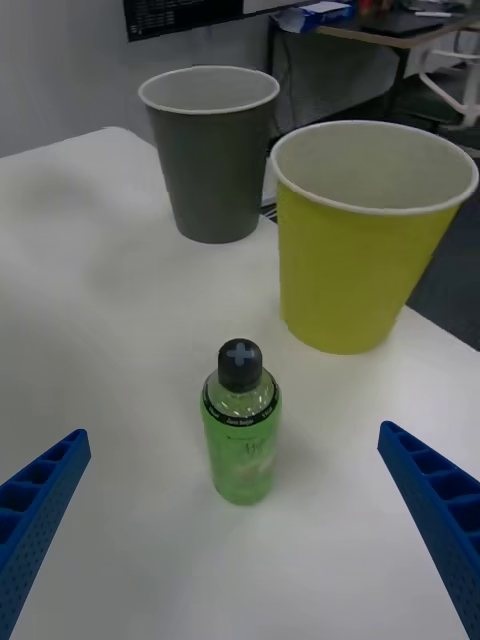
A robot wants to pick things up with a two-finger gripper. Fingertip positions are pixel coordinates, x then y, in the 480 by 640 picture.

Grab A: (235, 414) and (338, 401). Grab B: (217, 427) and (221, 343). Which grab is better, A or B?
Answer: B

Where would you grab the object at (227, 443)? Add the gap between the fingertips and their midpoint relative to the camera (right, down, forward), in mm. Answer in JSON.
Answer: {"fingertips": [[194, 386], [287, 395]], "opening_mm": 65, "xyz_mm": [3, 47, 276]}

